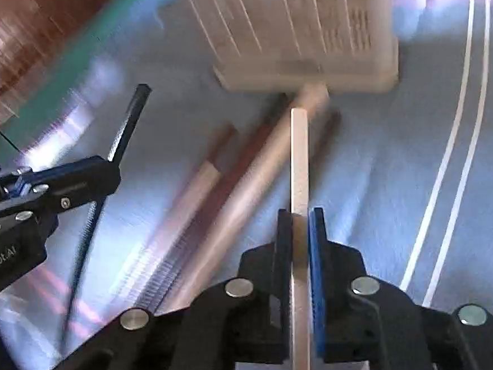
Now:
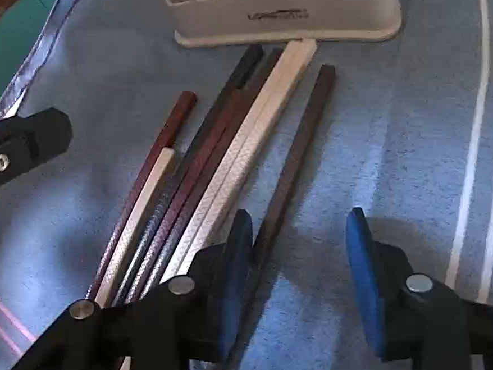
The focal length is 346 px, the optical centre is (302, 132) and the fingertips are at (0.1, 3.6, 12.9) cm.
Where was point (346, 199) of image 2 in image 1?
[333, 218]
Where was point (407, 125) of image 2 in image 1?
[391, 160]
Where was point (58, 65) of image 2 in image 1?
[117, 95]
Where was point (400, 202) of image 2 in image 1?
[376, 221]
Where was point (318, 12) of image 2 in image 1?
[329, 66]
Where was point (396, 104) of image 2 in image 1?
[385, 142]
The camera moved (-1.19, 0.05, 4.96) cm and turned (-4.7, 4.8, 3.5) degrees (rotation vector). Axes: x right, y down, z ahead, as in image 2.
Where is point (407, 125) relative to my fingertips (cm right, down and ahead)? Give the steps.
Match in image 1: (391, 160)
Lens distortion: small
Without the rotation = (391, 160) rotated by (4.7, -4.8, -3.5) degrees = (361, 127)
Shift in x = 361 - 407 = -46 px
Pixels from centre = 361 - 302 = 59 px
Depth = (focal length * move right - pixels from centre * move ahead) / shift = (346 * (-1.19) - 59 * 4.96) / (-46) = (-411.74 - 292.64) / (-46) = -704.38 / (-46) = 15.3 cm
Right of the camera: about 4.8 cm
Down from the camera: about -0.3 cm
From the fingertips = (right, down, depth) - fingertips = (4.8, -0.3, 15.3) - (0.1, 3.6, 12.9) = (4.7, -3.9, 2.4) cm
Between the fingers? no
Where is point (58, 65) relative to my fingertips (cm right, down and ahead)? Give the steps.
Match in image 1: (117, 95)
Lens distortion: too large to triangulate
Estimated depth: about 19.6 cm
Right of the camera: about -17.1 cm
Down from the camera: about -4.7 cm
From the fingertips = (right, down, depth) - fingertips = (-17.1, -4.7, 19.6) - (0.1, 3.6, 12.9) = (-17.2, -8.3, 6.7) cm
Between the fingers? no
